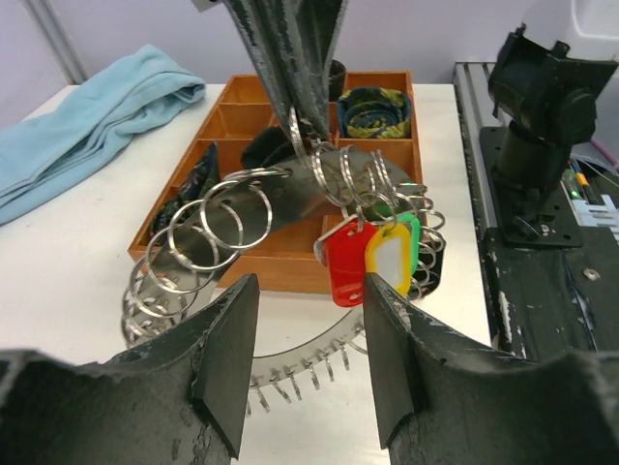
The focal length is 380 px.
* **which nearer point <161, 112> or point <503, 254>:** Point <503, 254>
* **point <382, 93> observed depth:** 17.9 in
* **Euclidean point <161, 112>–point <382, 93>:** 13.0 in
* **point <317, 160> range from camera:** 4.7 in
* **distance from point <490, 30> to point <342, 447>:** 24.4 in
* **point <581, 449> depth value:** 1.3 in
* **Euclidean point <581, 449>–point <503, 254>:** 13.8 in
